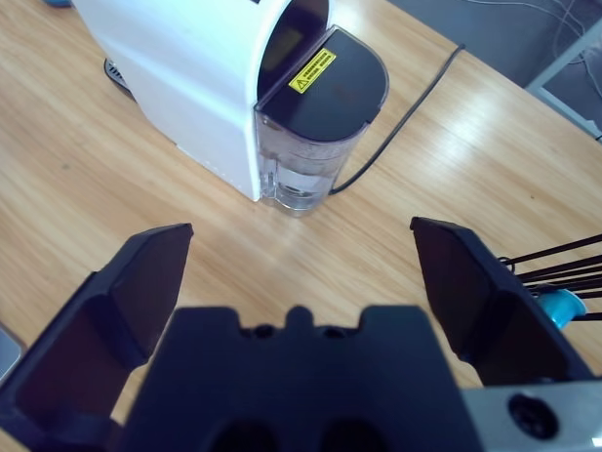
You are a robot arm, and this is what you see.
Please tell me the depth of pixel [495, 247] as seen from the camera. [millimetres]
378
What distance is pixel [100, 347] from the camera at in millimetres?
76
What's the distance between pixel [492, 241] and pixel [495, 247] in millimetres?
8
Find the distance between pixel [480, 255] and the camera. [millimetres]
86
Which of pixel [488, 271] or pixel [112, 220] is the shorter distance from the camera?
pixel [488, 271]
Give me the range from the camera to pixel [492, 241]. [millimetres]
380
